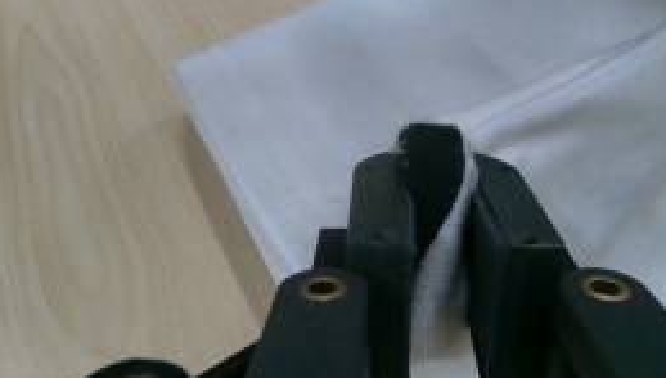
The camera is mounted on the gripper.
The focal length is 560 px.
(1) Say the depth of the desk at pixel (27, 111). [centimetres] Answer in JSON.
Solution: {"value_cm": 22.5}
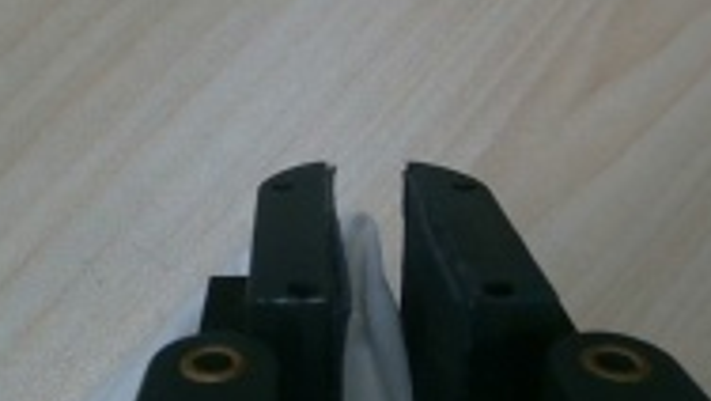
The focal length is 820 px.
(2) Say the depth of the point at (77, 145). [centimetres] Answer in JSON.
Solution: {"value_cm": 15.6}
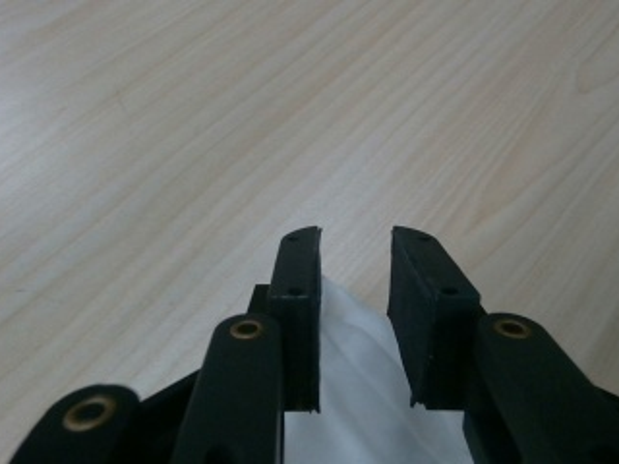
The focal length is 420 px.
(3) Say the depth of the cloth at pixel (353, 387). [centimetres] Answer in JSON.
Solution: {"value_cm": 14.3}
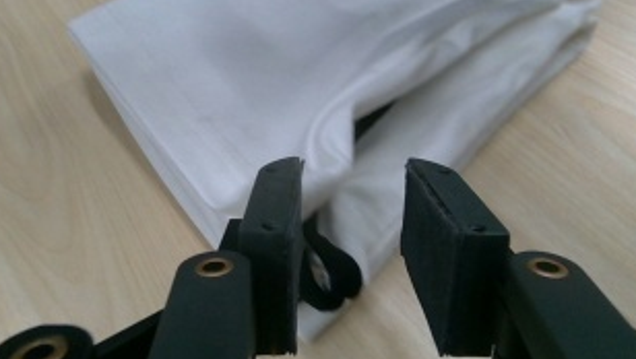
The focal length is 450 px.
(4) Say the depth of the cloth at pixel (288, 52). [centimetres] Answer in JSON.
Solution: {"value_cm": 19.4}
